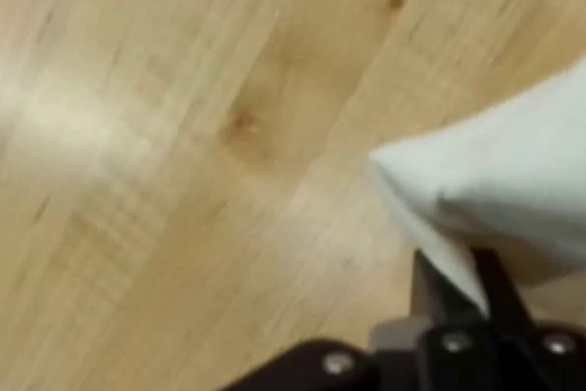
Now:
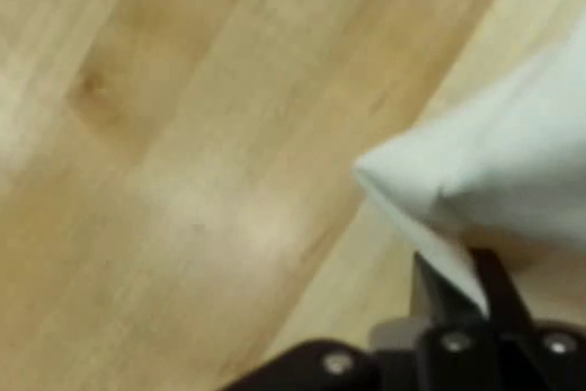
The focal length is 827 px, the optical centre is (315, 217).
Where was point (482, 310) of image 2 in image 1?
on the gripper
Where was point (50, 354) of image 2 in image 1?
[203, 383]
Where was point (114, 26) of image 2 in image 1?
[264, 63]
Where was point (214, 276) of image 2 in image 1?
[363, 309]
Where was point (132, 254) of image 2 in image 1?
[282, 286]
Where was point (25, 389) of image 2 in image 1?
out of view
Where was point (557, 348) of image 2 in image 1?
on the gripper
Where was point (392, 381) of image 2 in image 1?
on the gripper
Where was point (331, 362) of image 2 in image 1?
on the gripper
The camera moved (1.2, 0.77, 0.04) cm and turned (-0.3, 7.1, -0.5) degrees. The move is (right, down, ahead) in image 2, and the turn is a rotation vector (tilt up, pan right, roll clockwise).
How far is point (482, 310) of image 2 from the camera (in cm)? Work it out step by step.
Same point in image 1: it moves with the camera, so can't triangulate
Depth ≈ 14.1 cm
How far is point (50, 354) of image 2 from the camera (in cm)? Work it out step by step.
Same point in image 1: (203, 383)
Lens distortion: small
Without the rotation = (203, 383) rotated by (0.3, -7.1, 0.5) degrees = (95, 381)
Shift in x = 95 − 50 = 45 px
Pixels from centre = 95 − 315 = -220 px
Depth = (focal length × move right − pixels from centre × move ahead) / shift = (827 × 1.2 − (-220) × 0.04) / 45 = (992.4 − (-8.8)) / 45 = 1001.2 / 45 = 22.2 cm
